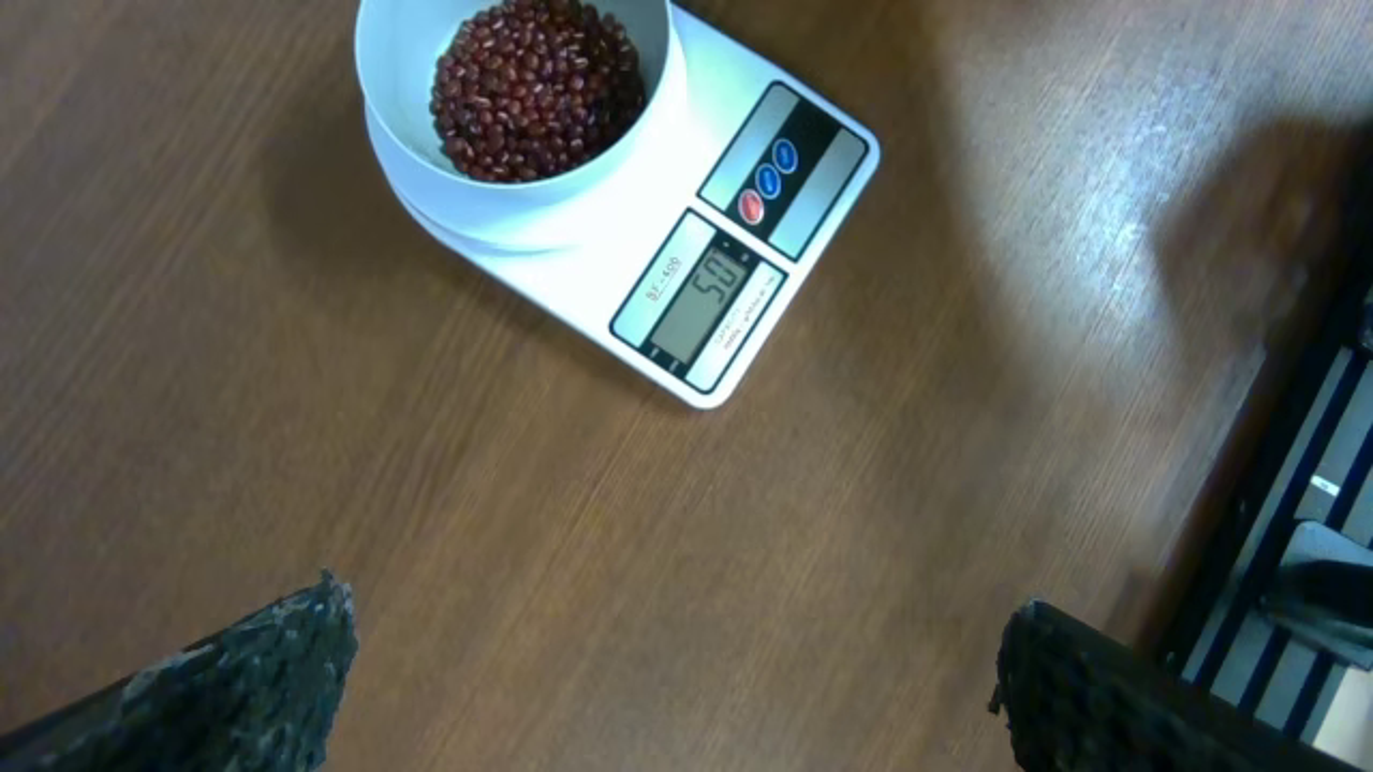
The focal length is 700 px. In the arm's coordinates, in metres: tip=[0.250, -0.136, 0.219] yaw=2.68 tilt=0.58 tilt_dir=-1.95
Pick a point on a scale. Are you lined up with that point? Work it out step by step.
Scale: pixel (721, 206)
Where the gripper would land: (707, 520)
Offset right in the picture: about 0.005 m
Offset up in the picture: about 0.142 m
Picture right, in the arm's axes = (cos(yaw), sin(yaw)) = (cos(2.68), sin(2.68)) = (-0.895, 0.445)
Picture up, in the arm's axes = (-sin(yaw), cos(yaw)) = (-0.445, -0.895)
Move = offset right * picture right + offset up * picture up = 0.005 * (-0.895, 0.445) + 0.142 * (-0.445, -0.895) = (-0.068, -0.125) m
New position = tip + move = (0.250, -0.136) + (-0.068, -0.125) = (0.182, -0.261) m
Length of the move = sqrt((-0.068)^2 + (-0.125)^2) = 0.142 m
Lined up (within 0.02 m)? 0.142 >= 0.02, so no
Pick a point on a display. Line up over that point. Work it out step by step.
Display: pixel (713, 286)
Where the gripper would land: (707, 520)
Offset right in the picture: about 0.001 m
Offset up in the picture: about 0.106 m
Picture right, in the arm's axes = (cos(yaw), sin(yaw)) = (cos(2.68), sin(2.68)) = (-0.895, 0.445)
Picture up, in the arm's axes = (-sin(yaw), cos(yaw)) = (-0.445, -0.895)
Move = offset right * picture right + offset up * picture up = 0.001 * (-0.895, 0.445) + 0.106 * (-0.445, -0.895) = (-0.048, -0.094) m
New position = tip + move = (0.250, -0.136) + (-0.048, -0.094) = (0.202, -0.230) m
Length of the move = sqrt((-0.048)^2 + (-0.094)^2) = 0.106 m
Already lined up (within 0.02 m)? 0.106 >= 0.02, so no
